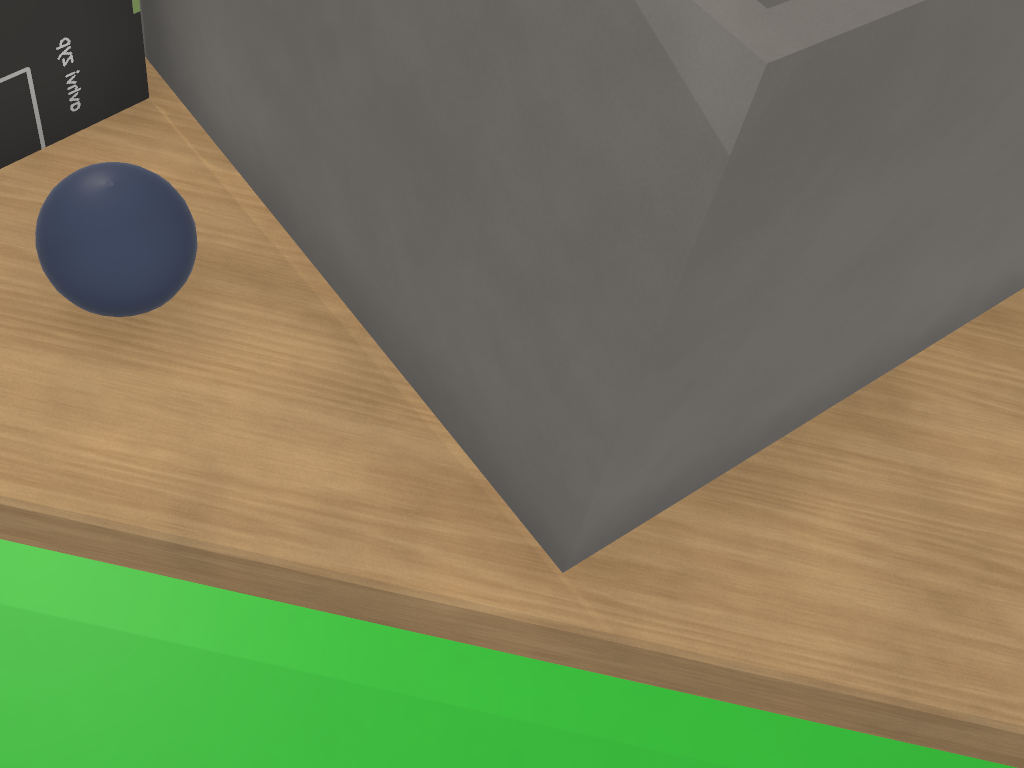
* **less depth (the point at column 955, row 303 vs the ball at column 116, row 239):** the ball at column 116, row 239
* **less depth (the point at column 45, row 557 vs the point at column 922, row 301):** the point at column 922, row 301
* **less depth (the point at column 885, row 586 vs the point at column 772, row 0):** the point at column 885, row 586
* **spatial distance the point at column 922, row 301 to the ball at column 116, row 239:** 30 cm
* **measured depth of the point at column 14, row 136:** 48 cm
